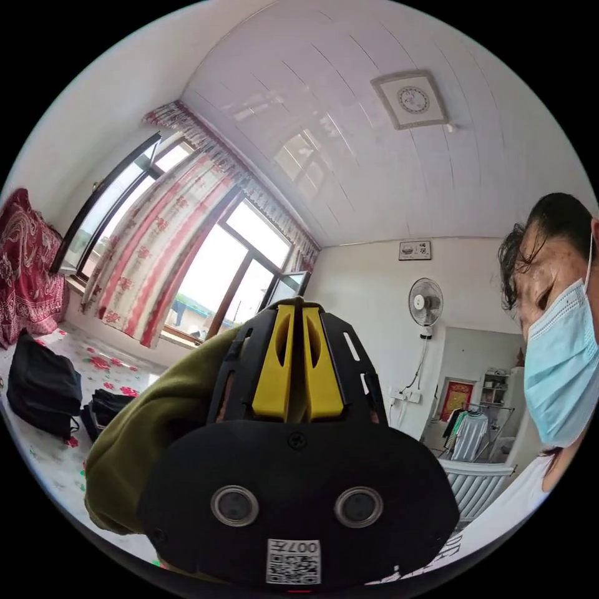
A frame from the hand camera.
The camera is separated from the spot at <448, 276> by 193 cm.
The camera is separated from the spot at <342, 162> by 162 cm.
The camera is separated from the spot at <296, 179> by 202 cm.
The camera is separated from the spot at <229, 247> by 223 cm.
The camera is separated from the spot at <219, 304> by 222 cm.
The camera is separated from the spot at <312, 216> by 263 cm.
The spot at <322, 296> appears at a camera distance of 288 cm.
